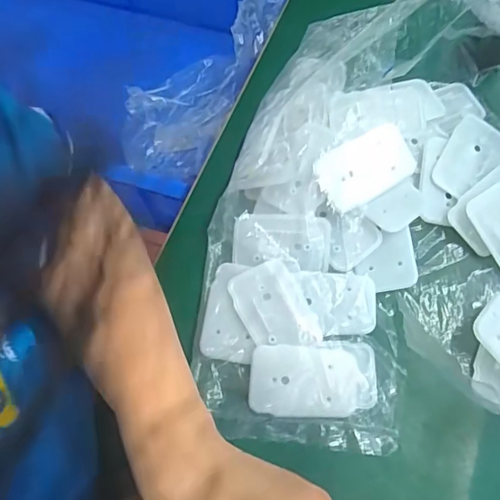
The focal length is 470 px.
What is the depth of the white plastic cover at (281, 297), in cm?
32.2
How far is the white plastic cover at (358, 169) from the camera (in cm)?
33.5
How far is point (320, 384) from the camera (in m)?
0.29
